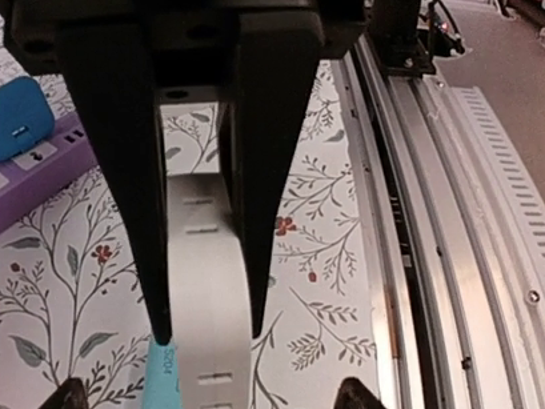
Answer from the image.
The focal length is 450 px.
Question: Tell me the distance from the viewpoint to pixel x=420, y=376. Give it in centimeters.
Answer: 26.8

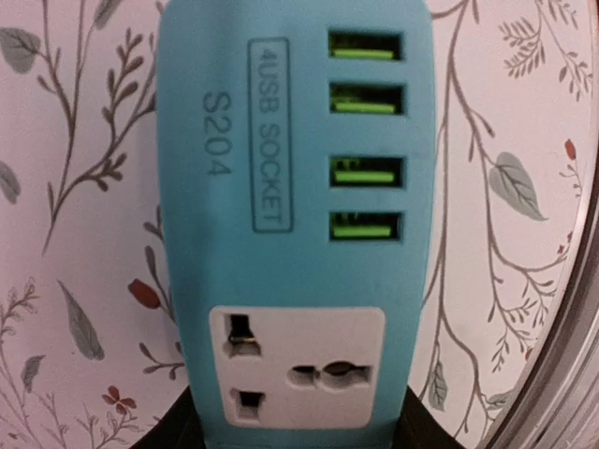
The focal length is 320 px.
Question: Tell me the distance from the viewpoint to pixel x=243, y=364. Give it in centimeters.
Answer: 6.1

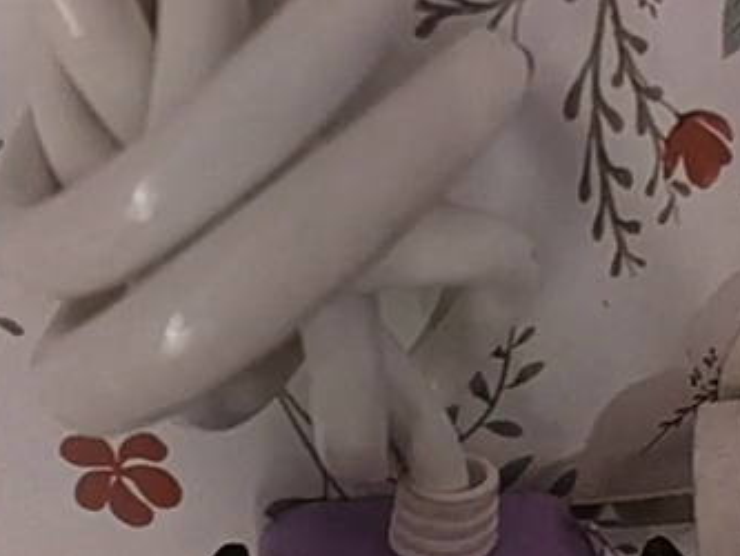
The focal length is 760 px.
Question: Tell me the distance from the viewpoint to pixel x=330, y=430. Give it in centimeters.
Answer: 8.4

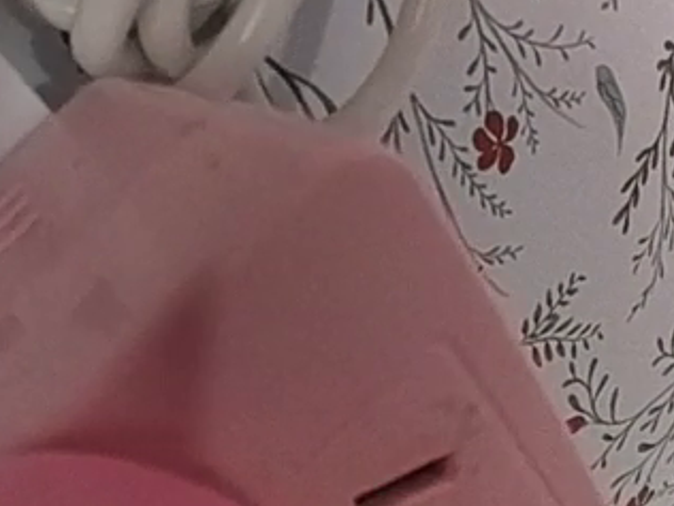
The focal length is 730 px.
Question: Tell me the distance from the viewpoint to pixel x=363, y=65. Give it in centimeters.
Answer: 13.7

